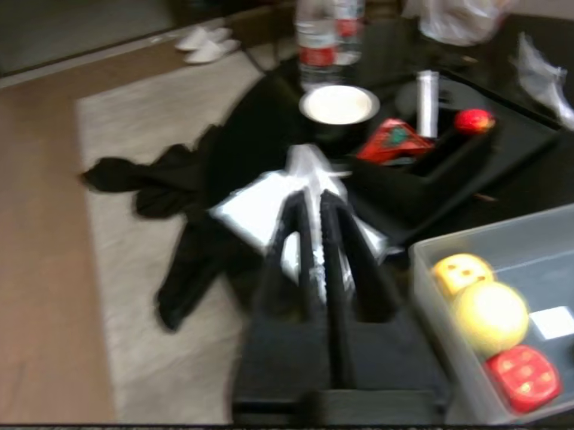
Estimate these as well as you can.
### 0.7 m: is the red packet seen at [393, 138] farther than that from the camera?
No.

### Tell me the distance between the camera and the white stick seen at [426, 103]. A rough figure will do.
The z-distance from the camera to the white stick seen at [426, 103] is 0.55 m.

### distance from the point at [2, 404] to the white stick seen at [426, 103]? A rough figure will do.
The point at [2, 404] and the white stick seen at [426, 103] sit about 1.03 m from each other.

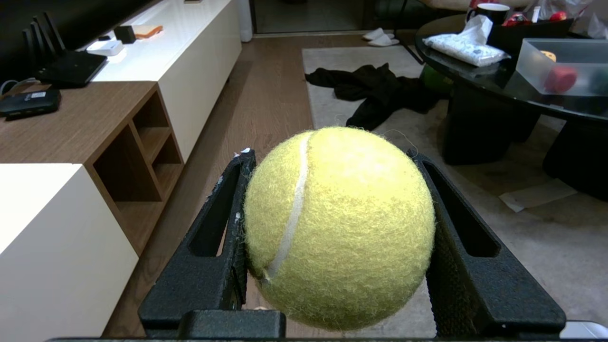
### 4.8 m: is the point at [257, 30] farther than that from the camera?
No.

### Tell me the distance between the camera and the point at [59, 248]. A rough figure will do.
The z-distance from the camera to the point at [59, 248] is 0.52 m.

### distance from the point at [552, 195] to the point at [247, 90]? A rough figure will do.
The point at [552, 195] and the point at [247, 90] sit about 1.41 m from each other.

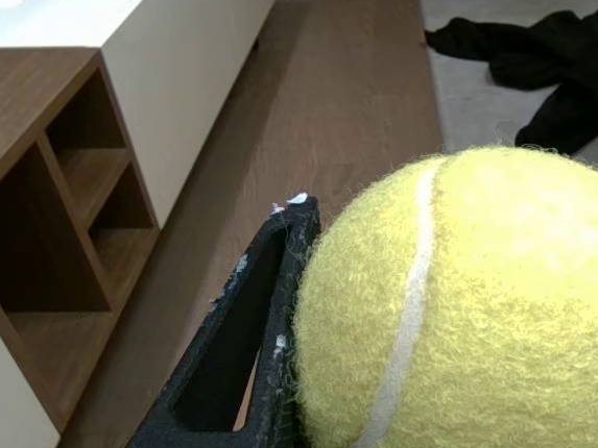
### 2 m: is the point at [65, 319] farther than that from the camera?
No.

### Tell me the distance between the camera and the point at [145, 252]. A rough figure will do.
The z-distance from the camera to the point at [145, 252] is 1.04 m.

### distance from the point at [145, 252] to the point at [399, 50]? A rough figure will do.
The point at [145, 252] and the point at [399, 50] sit about 0.98 m from each other.

